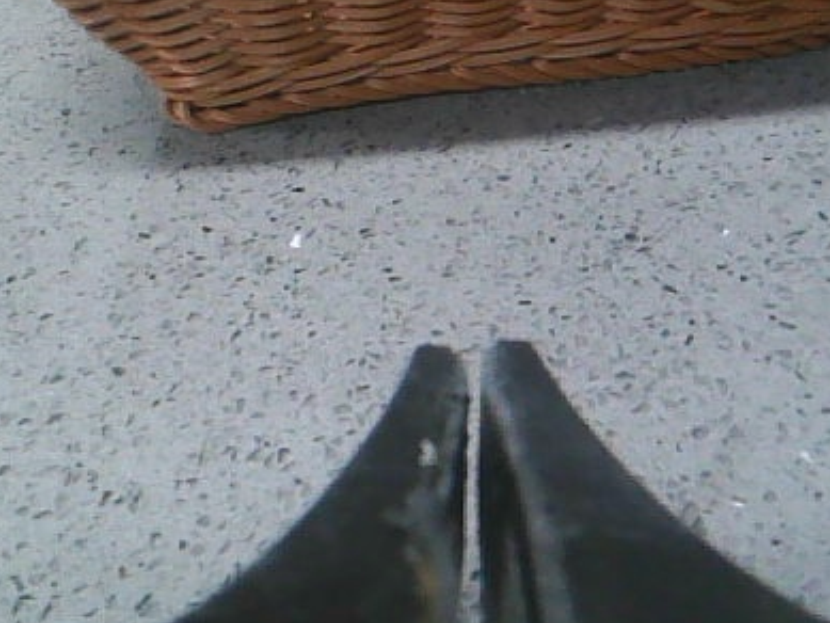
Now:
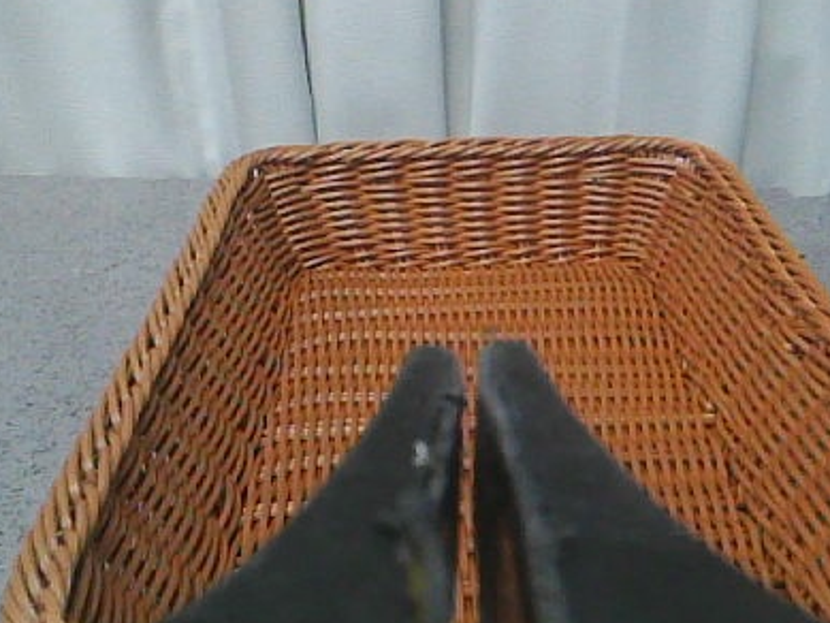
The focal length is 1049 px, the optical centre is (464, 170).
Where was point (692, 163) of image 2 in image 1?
out of view
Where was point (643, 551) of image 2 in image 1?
on the gripper
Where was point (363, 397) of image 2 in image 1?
out of view
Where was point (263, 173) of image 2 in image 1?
out of view
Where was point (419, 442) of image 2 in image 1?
on the gripper
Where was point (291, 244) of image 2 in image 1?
out of view
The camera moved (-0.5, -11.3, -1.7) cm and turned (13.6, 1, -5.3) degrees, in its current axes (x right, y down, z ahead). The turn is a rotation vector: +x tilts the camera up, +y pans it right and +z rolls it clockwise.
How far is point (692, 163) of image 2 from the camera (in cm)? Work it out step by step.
Same point in image 1: out of view, so can't triangulate
Depth by eye ≈ 50.8 cm
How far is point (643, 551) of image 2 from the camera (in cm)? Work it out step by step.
Same point in image 1: it moves with the camera, so can't triangulate
Depth by eye ≈ 6.9 cm
